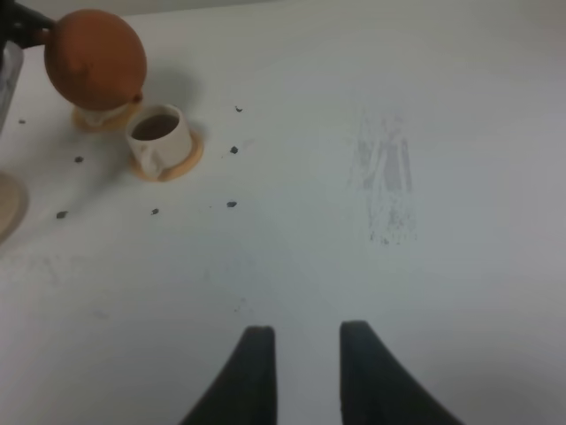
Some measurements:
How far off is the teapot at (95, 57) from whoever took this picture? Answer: 0.436 meters
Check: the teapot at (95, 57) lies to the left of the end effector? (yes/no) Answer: Yes
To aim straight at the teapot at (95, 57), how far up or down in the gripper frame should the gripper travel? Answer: Up: 0.026 meters
